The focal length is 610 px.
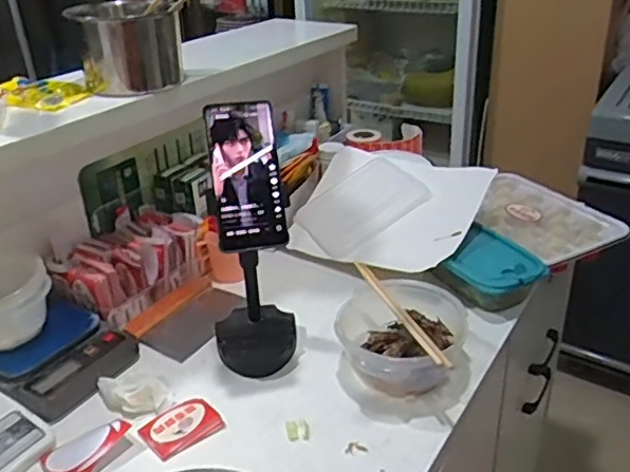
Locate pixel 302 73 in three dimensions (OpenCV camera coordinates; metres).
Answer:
(-0.026, -0.344, 1.280)

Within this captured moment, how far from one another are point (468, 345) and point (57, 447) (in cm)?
49.2

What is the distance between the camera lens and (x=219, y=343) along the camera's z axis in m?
0.785

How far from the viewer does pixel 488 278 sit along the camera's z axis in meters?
0.839

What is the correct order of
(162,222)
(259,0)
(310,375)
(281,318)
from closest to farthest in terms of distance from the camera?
(310,375) → (281,318) → (162,222) → (259,0)

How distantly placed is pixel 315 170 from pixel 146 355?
0.503 meters

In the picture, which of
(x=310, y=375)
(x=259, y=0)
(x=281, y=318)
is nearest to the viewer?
(x=310, y=375)

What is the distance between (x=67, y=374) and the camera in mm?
724

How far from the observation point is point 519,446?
1.524 metres

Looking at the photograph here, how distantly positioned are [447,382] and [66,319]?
0.489m

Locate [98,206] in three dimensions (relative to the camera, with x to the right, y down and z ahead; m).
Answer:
(-0.320, -0.044, 0.907)

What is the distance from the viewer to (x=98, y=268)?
31.64 inches

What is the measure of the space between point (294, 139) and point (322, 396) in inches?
21.59

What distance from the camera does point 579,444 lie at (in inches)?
62.51

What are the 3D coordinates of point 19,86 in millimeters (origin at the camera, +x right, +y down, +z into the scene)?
(-418, -213, 862)

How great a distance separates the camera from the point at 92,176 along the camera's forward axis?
2.895ft

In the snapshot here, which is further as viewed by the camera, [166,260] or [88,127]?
[166,260]

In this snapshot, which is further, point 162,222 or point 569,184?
point 569,184

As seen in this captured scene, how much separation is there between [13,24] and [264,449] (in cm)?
214.0

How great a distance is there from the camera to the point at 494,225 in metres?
1.000

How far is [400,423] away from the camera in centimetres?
67.1

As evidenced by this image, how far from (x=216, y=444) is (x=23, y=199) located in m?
0.449
